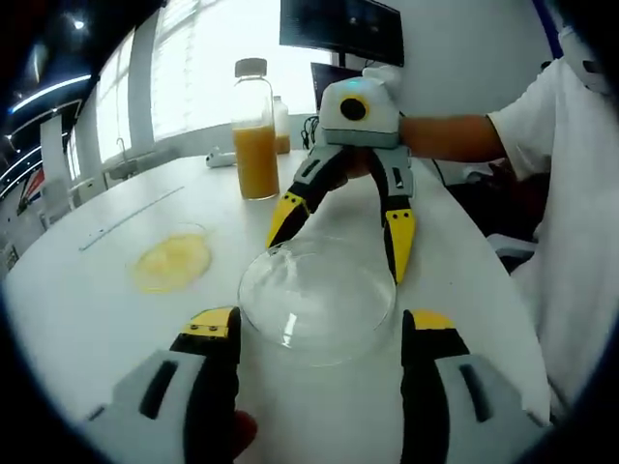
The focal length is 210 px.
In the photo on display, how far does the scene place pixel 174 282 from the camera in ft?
0.499

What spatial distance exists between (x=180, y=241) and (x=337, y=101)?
233mm

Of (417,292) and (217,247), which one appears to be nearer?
(417,292)

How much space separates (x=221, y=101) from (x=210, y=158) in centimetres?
99.4

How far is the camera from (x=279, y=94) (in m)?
1.081

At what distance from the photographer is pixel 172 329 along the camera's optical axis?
0.109 meters

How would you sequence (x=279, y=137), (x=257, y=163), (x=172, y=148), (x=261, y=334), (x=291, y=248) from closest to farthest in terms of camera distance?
(x=261, y=334) → (x=291, y=248) → (x=257, y=163) → (x=279, y=137) → (x=172, y=148)

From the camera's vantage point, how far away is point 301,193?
0.646ft

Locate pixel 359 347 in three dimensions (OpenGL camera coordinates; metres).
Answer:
(0.026, -0.074, -0.105)

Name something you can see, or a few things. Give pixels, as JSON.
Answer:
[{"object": "clear Petri dish lid", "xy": [316, 301]}, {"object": "table", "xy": [117, 308]}]

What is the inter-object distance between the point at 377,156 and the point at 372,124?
3.3 cm

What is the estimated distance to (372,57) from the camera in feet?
2.238

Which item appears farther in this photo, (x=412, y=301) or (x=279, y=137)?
(x=279, y=137)

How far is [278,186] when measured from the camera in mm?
326

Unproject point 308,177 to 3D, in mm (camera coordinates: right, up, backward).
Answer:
(-8, 47, -203)

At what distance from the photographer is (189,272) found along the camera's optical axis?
16.6 centimetres

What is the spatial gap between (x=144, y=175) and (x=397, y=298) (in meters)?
0.946

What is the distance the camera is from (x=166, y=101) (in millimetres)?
1235
